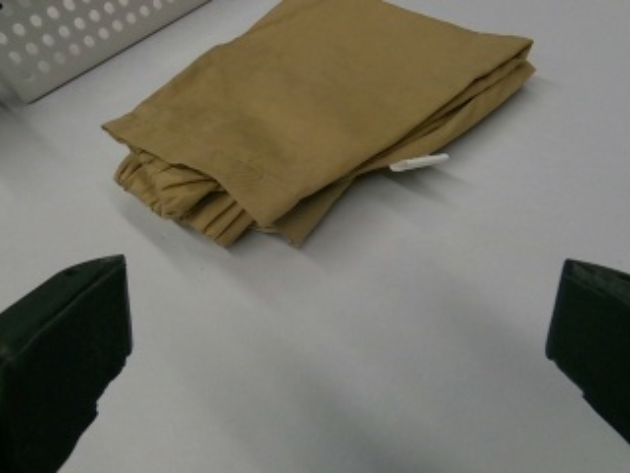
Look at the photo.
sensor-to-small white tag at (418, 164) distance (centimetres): 21.7
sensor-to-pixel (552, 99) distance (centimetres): 26.5
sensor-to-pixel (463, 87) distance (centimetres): 24.0
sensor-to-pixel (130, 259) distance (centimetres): 23.6
